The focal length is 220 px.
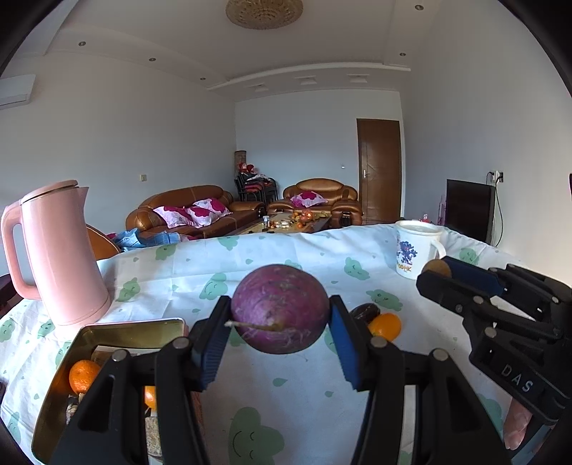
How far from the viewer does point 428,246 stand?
0.322m

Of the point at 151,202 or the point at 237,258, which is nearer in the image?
the point at 237,258

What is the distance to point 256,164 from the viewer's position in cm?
444.4

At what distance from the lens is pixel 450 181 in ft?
4.761

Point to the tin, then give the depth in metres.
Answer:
(107,327), 0.187 metres

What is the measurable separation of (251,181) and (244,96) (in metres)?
1.983

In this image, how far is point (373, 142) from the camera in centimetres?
364.5

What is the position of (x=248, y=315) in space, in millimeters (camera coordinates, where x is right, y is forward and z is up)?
(-14, 94, -32)

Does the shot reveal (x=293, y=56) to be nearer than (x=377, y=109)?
Yes

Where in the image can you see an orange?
(83, 376)

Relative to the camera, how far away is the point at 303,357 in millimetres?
212

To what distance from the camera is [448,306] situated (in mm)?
97

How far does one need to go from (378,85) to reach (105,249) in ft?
15.568

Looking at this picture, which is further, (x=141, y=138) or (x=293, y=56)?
(x=293, y=56)

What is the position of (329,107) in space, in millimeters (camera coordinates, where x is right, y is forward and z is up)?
(984, 3678, 2745)

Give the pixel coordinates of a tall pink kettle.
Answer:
(60,250)

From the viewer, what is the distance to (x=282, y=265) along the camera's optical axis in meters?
0.110

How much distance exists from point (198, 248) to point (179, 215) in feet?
7.001

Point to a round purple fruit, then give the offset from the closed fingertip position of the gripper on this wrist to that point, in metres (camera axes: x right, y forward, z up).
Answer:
[279, 309], offset (0.000, -0.039, 0.007)

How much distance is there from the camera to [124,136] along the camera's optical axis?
1980 millimetres

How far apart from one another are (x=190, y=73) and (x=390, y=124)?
377.7cm
